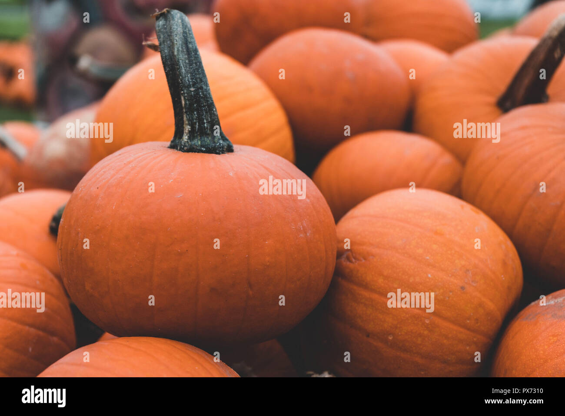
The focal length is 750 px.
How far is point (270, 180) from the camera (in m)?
0.497
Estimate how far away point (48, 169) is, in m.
0.847
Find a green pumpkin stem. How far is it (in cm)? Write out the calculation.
Position in the image: (188, 88)
Edge pixels: (167, 8), (206, 152)
Size in the image = sqrt((206 - 167)^2 + (152 - 8)^2) = 149 px
True size: about 10.1 cm
Distance = focal length * true size / size in the image = 750 * 10.1 / 149 = 50.8 cm
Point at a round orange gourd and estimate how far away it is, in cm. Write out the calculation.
Position in the image: (195, 227)
Edge pixels: (157, 15), (261, 340)
Size in the image = sqrt((261 - 157)^2 + (340 - 15)^2) = 341 px
True size: about 21.7 cm
Distance = focal length * true size / size in the image = 750 * 21.7 / 341 = 47.7 cm
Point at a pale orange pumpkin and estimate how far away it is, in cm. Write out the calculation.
Position in the image: (383, 167)
Edge pixels: (312, 178), (456, 158)
Size in the image = sqrt((456 - 312)^2 + (178 - 158)^2) = 145 px
True size: about 13.3 cm
Distance = focal length * true size / size in the image = 750 * 13.3 / 145 = 68.8 cm
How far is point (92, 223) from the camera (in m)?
0.475
